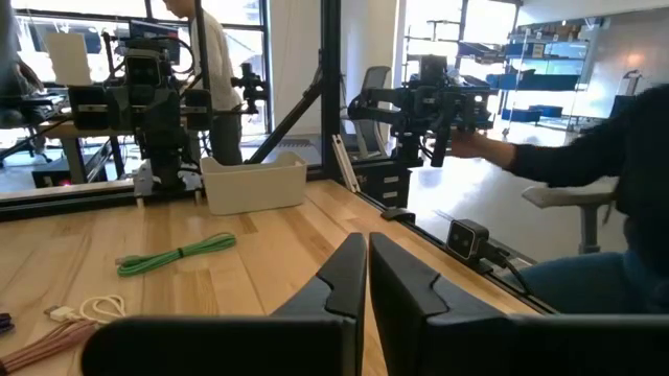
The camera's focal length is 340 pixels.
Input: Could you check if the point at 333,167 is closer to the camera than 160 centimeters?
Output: yep
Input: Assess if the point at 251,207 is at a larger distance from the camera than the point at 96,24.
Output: nope
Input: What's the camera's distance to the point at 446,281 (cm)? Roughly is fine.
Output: 7 centimeters
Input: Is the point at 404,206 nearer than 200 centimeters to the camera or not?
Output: yep
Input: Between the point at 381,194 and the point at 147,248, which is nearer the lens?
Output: the point at 147,248
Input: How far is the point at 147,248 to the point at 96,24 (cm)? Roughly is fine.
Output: 398 centimeters
